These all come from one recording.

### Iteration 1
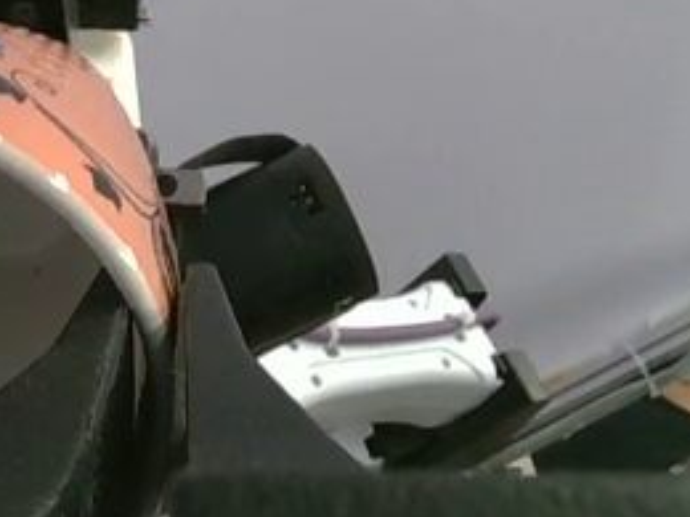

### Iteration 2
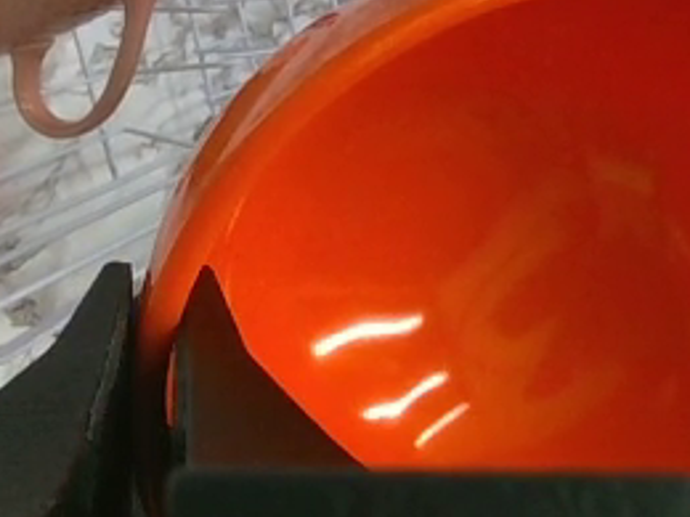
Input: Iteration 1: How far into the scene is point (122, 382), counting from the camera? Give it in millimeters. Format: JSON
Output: {"value_mm": 99}
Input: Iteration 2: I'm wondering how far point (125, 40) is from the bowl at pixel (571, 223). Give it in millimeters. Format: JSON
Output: {"value_mm": 231}
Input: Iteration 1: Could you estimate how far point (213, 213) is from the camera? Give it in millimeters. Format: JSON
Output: {"value_mm": 331}
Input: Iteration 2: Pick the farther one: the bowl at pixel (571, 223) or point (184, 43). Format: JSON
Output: {"value": "point (184, 43)"}
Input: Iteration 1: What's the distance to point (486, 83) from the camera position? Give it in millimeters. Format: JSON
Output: {"value_mm": 799}
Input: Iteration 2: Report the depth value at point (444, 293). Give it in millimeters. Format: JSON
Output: {"value_mm": 189}
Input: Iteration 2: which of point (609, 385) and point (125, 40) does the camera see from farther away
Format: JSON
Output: {"value": "point (125, 40)"}
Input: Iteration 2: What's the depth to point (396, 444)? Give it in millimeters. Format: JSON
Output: {"value_mm": 187}
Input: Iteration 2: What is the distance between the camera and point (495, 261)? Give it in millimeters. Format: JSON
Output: {"value_mm": 188}
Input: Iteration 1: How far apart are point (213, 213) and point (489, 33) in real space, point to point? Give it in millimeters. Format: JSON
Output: {"value_mm": 503}
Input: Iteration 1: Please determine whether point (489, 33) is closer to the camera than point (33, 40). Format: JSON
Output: {"value": false}
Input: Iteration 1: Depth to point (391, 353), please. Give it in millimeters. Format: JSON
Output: {"value_mm": 493}
